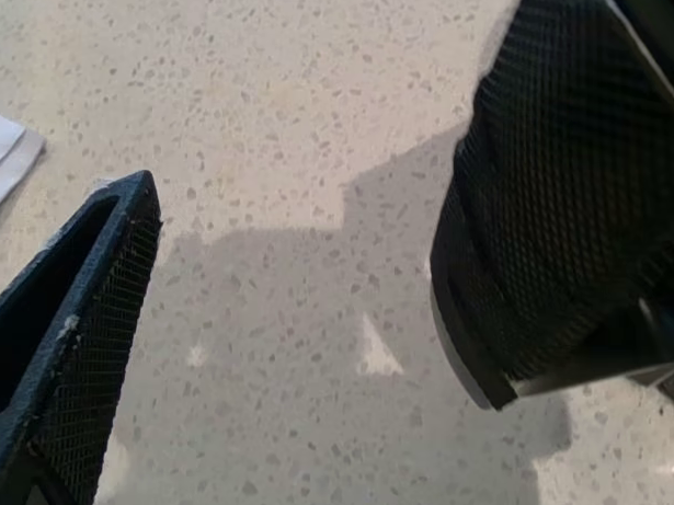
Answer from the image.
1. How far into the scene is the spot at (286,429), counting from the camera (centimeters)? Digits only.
24.0
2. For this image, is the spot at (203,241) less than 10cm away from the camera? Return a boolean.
false
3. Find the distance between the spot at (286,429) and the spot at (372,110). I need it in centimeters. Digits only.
12.1
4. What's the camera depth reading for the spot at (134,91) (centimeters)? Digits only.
28.8
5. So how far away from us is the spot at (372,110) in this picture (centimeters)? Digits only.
27.1
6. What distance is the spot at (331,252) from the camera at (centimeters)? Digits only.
25.7
